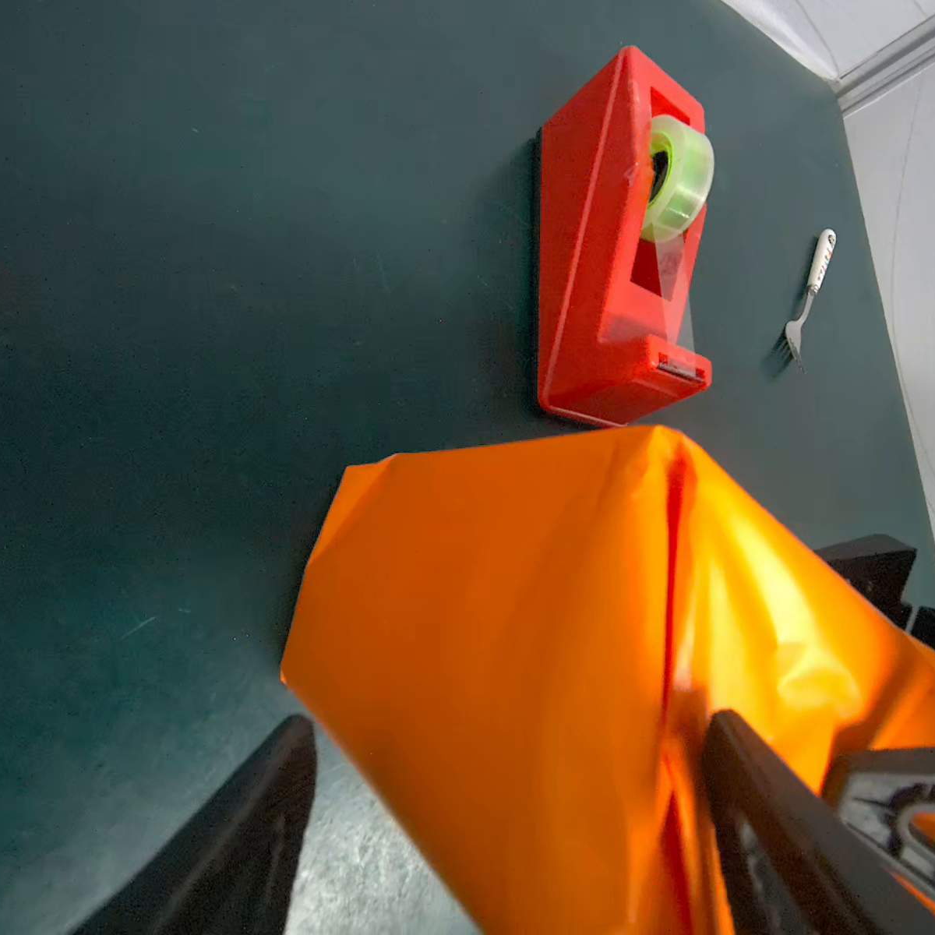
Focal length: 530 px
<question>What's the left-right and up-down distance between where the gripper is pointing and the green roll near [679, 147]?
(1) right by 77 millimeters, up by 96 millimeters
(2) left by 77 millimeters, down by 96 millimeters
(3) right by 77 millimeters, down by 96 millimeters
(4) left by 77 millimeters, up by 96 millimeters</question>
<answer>(1) right by 77 millimeters, up by 96 millimeters</answer>
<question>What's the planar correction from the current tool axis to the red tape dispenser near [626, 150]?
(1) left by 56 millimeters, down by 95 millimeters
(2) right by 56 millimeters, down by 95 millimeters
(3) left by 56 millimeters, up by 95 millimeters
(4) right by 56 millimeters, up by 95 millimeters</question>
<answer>(4) right by 56 millimeters, up by 95 millimeters</answer>
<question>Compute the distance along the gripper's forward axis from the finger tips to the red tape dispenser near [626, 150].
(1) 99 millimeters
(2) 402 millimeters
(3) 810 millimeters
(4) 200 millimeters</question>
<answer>(4) 200 millimeters</answer>
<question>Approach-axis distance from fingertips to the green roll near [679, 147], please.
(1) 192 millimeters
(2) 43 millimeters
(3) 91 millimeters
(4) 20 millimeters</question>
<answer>(1) 192 millimeters</answer>
